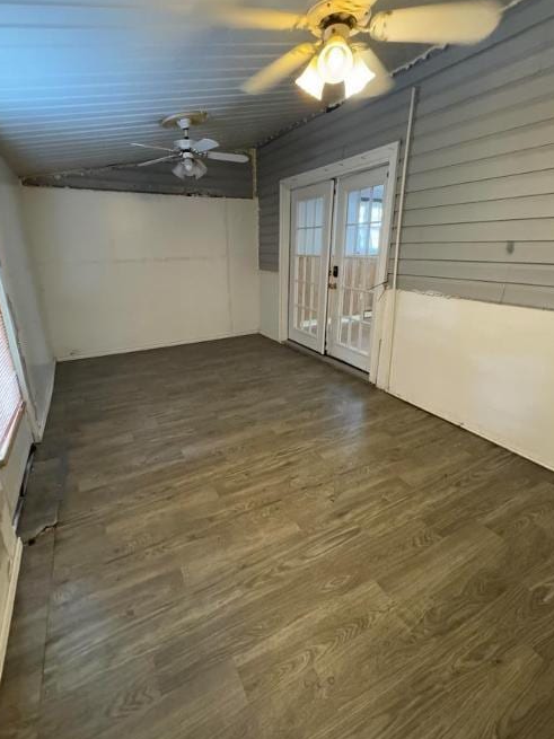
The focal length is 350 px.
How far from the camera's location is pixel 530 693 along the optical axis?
1.26 metres

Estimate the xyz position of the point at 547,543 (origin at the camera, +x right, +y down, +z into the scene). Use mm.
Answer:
(1381, 889, 1856)

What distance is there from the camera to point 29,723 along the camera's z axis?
1.12 metres

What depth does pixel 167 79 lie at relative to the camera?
6.85 ft

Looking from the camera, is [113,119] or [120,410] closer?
[113,119]

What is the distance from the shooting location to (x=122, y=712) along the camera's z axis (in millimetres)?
1160

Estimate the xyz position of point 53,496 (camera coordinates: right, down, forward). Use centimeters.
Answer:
(-138, 79, 209)

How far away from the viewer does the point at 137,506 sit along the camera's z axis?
2049mm

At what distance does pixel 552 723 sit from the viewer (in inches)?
46.6

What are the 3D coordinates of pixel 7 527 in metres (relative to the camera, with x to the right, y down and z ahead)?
(-1.31, 0.76, 1.63)

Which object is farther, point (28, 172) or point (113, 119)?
point (28, 172)

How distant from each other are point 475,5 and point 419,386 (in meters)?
2.45

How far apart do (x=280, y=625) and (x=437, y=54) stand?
366cm

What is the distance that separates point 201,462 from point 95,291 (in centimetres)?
323

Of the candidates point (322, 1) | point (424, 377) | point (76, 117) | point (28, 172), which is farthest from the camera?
point (28, 172)

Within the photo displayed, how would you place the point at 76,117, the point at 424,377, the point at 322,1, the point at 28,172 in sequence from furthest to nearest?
the point at 28,172
the point at 424,377
the point at 76,117
the point at 322,1

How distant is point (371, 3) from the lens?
5.05 ft

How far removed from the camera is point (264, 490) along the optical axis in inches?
86.1

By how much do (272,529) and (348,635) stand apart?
0.61 meters

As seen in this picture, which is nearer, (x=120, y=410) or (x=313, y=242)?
(x=120, y=410)

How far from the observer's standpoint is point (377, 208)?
339 cm

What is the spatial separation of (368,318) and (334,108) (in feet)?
6.95

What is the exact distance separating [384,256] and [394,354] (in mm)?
920
